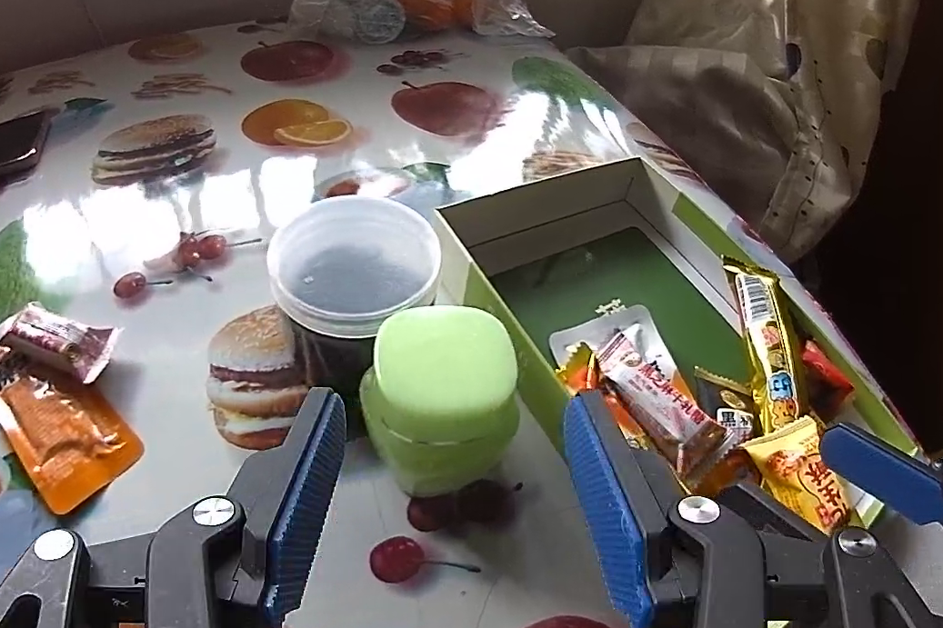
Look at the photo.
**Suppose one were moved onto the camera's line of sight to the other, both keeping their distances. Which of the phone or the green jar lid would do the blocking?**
the green jar lid

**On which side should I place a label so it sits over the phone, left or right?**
left

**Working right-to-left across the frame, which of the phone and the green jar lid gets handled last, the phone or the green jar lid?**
the phone

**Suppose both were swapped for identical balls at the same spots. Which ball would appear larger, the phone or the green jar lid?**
the green jar lid

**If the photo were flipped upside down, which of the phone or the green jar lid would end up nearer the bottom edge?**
the phone

